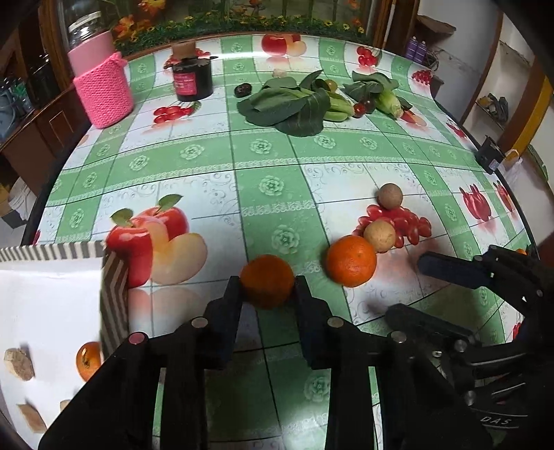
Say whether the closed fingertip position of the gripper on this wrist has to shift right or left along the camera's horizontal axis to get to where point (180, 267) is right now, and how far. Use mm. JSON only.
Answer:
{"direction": "left", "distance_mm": 57}

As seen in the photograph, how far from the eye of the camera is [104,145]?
20.1cm

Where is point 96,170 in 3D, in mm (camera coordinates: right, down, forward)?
(-193, -63, 178)

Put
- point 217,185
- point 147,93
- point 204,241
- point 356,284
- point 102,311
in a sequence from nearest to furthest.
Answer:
point 102,311 → point 356,284 → point 204,241 → point 217,185 → point 147,93

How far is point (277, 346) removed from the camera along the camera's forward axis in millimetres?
111

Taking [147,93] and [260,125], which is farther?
[147,93]

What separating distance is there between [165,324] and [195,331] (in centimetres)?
5.7

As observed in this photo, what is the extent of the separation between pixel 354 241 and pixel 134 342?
0.401 ft

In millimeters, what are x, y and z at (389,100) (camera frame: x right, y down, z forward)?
(185, -191, 243)

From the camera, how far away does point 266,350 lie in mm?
110

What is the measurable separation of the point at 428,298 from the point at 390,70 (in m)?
0.51

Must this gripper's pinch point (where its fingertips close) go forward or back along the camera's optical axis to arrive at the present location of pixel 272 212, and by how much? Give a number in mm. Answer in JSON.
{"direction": "forward", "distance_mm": 27}

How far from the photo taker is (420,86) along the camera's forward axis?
0.36 m

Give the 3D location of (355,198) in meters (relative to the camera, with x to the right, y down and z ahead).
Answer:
(0.075, -0.024, 0.169)

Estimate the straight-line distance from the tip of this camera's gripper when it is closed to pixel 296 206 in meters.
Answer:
0.06

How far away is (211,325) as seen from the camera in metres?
0.08

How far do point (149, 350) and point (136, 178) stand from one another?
0.535ft

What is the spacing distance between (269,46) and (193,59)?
18.0cm

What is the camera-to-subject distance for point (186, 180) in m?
0.17

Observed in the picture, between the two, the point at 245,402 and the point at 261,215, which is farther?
the point at 261,215

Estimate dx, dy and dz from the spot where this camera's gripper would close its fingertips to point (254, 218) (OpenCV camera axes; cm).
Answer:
(-0.9, -4.1, 2.4)

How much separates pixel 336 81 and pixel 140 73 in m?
0.38

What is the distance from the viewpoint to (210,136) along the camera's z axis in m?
0.20

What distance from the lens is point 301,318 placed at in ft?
0.28

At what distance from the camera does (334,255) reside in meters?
0.12

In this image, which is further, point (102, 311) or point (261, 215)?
point (261, 215)

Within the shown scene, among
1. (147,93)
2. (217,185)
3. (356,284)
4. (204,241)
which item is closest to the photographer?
(356,284)
